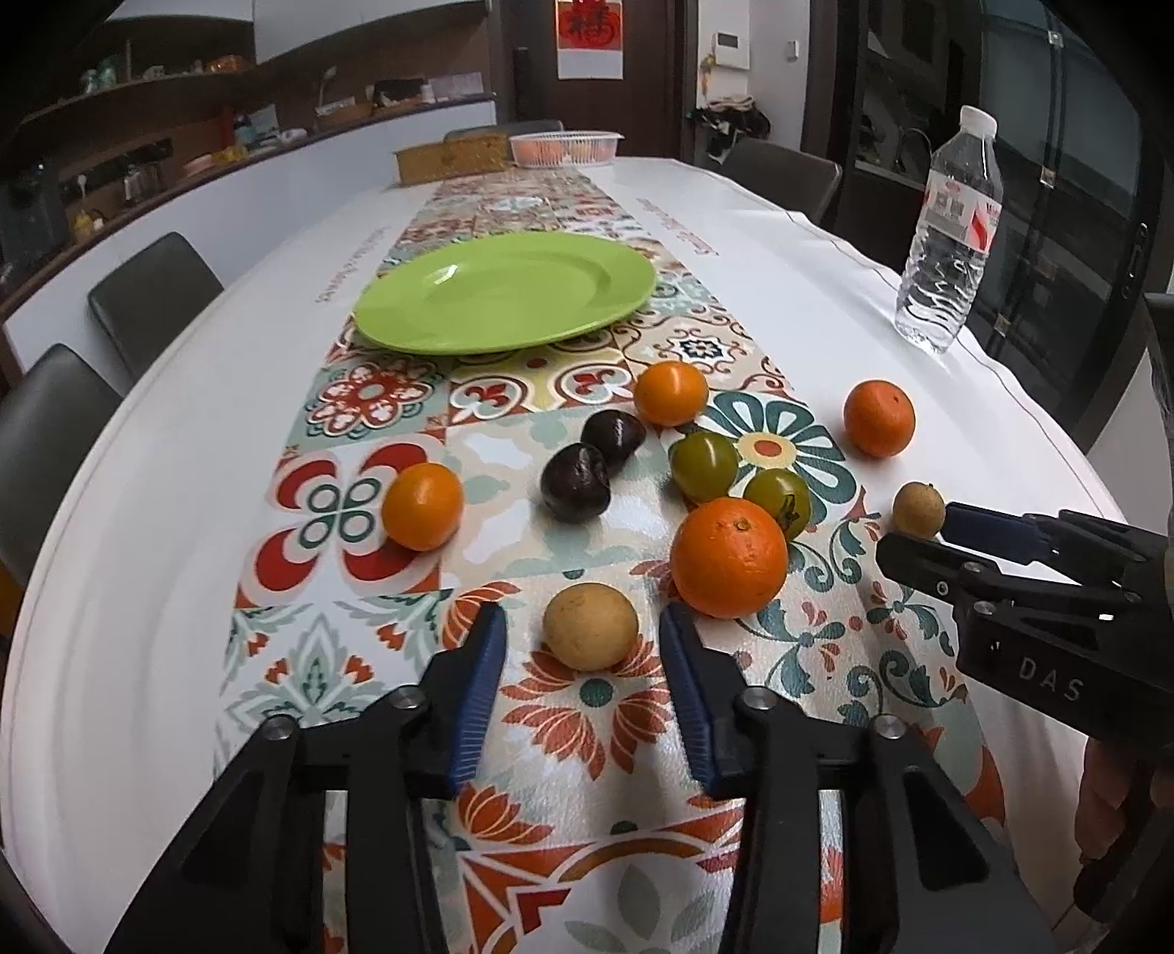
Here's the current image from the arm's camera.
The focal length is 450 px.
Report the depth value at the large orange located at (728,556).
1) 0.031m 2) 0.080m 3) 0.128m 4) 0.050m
3
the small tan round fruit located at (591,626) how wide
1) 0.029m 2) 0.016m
1
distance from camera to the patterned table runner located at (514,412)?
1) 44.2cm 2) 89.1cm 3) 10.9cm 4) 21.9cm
4
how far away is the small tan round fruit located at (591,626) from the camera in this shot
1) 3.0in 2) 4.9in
2
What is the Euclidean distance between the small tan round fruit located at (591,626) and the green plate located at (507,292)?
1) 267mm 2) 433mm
1
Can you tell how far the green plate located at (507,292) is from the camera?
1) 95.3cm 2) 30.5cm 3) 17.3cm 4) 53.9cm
2
